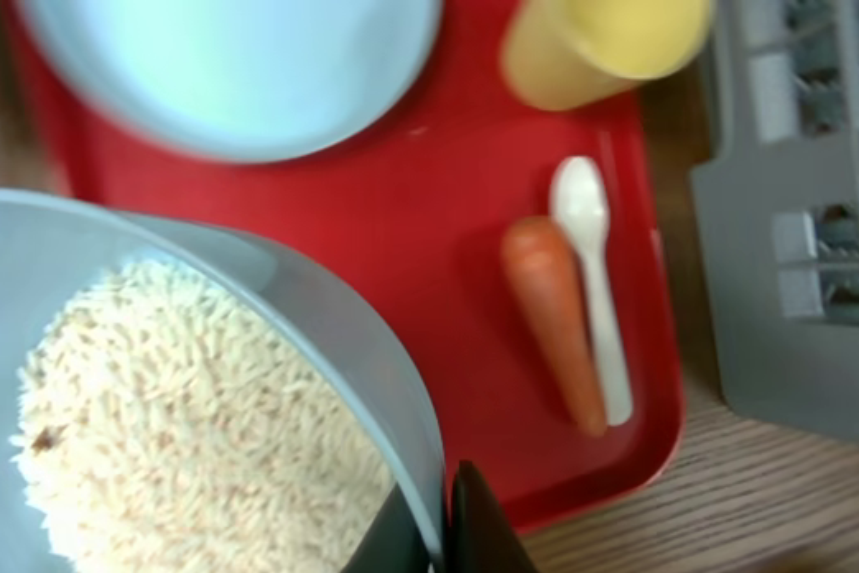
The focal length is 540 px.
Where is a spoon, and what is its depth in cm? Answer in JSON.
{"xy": [580, 195], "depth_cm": 30.0}
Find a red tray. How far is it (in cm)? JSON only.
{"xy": [397, 204], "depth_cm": 28.7}
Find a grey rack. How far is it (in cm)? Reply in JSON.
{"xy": [835, 183], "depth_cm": 25.2}
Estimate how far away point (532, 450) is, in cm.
31.2
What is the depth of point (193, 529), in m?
0.122
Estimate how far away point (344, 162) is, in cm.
27.9
